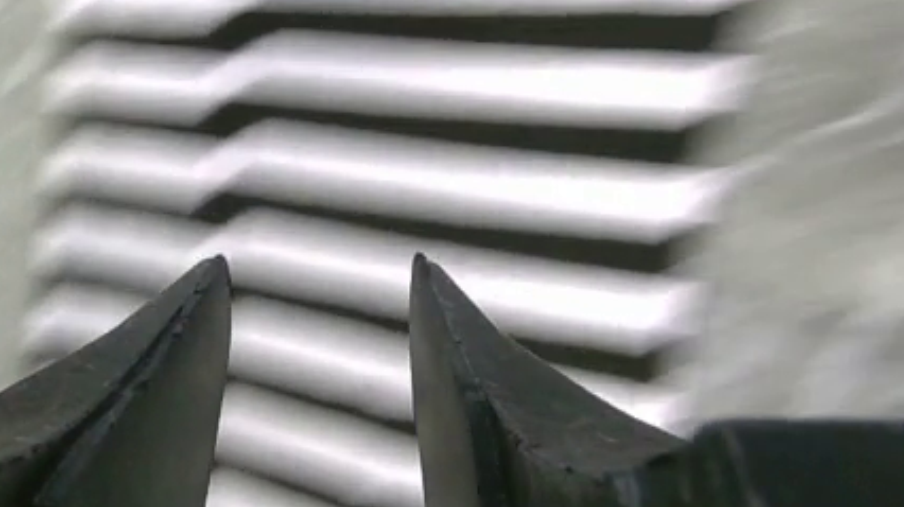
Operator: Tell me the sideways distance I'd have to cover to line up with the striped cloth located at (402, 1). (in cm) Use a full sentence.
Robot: The lateral offset of the striped cloth located at (402, 1) from the gripper fingertips is 2.5 centimetres to the right.
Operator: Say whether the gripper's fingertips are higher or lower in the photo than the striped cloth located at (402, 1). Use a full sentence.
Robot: The gripper's fingertips are lower in the photo.
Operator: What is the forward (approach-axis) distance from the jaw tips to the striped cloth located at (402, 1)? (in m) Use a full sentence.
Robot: The forward offset of the striped cloth located at (402, 1) from the gripper's fingertips along the gripper's pointing direction is 0.175 metres.
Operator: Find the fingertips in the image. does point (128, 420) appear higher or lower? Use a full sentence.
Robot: Point (128, 420) is lower in the image.
